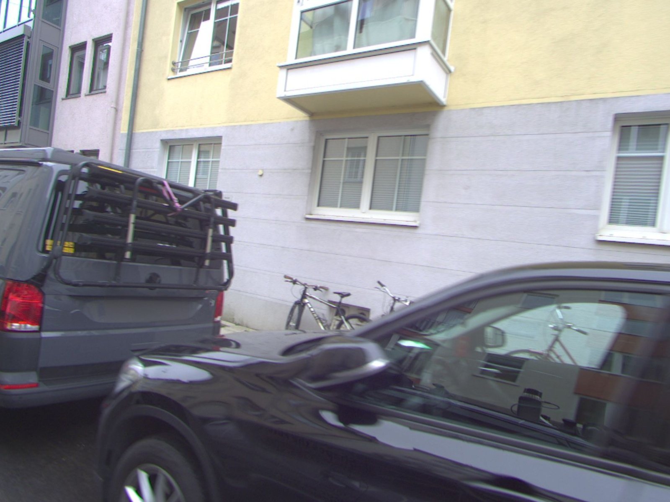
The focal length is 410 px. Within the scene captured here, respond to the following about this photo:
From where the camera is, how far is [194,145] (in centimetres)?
823

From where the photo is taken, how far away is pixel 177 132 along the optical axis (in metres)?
8.38

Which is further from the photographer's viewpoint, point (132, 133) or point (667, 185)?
point (132, 133)

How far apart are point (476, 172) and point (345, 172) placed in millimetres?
2039

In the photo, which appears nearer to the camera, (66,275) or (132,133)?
(66,275)

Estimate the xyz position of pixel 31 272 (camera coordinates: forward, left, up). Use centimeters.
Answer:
(274, 193, -13)

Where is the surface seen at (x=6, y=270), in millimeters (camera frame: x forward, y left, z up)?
(2695, 2043, -123)

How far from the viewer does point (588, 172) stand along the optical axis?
430 cm

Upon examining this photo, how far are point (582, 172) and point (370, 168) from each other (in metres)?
2.72

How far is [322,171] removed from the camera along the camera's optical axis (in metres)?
6.49

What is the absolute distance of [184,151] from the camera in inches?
338

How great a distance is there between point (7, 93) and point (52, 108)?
120 centimetres

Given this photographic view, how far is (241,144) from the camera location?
290 inches

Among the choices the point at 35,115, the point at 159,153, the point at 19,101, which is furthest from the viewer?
the point at 35,115

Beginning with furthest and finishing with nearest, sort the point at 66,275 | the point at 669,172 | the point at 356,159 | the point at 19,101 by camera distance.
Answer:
the point at 19,101 → the point at 356,159 → the point at 669,172 → the point at 66,275

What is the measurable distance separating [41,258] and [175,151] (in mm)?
6640

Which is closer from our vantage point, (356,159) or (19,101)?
(356,159)

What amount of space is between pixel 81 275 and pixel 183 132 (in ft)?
19.7

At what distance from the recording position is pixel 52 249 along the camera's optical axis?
2650 mm

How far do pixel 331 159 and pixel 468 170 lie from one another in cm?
221

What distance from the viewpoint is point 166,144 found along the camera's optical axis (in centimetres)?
879

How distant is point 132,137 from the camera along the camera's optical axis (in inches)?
361

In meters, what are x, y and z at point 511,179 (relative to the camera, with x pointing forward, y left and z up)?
(4.74, -2.07, 0.80)
